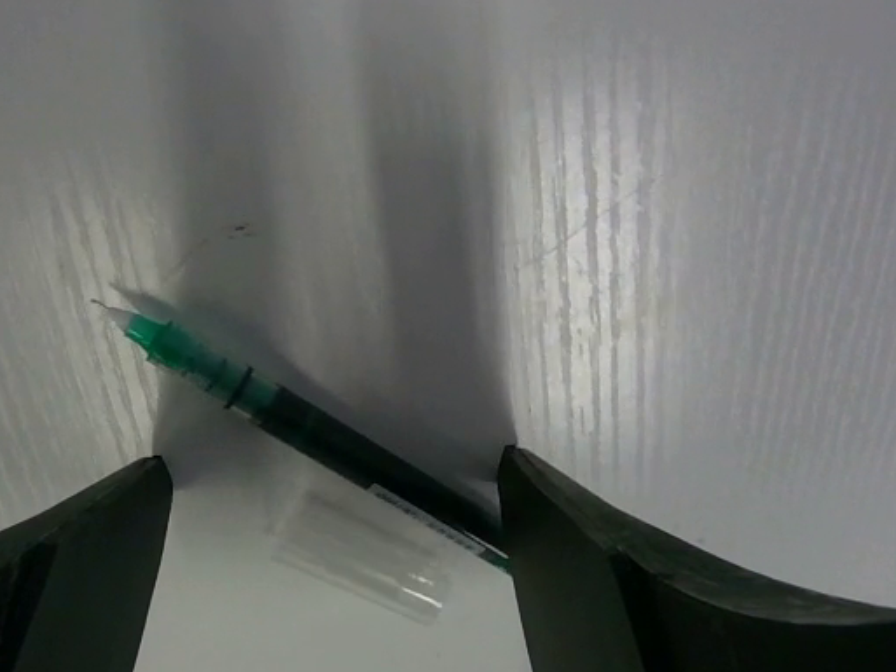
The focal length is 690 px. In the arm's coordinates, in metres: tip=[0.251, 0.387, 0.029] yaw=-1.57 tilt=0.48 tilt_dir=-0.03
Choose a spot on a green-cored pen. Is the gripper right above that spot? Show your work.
Green-cored pen: pixel (280, 412)
Where the gripper would land: (332, 462)
Offset right in the image: about -0.010 m
Offset up in the image: about 0.012 m
Image right, in the arm's axes = (cos(yaw), sin(yaw)) = (cos(-1.57), sin(-1.57)) = (0.001, -1.000)
Image up, in the arm's axes = (-sin(yaw), cos(yaw)) = (1.000, 0.001)
Move = offset right * image right + offset up * image up = -0.010 * (0.001, -1.000) + 0.012 * (1.000, 0.001) = (0.012, 0.010) m
Goal = tip + move = (0.251, 0.387) + (0.012, 0.010) = (0.263, 0.397) m
Length of the move = sqrt(0.012^2 + 0.010^2) = 0.016 m
Lined up (within 0.02 m)? 0.016 < 0.02, so yes
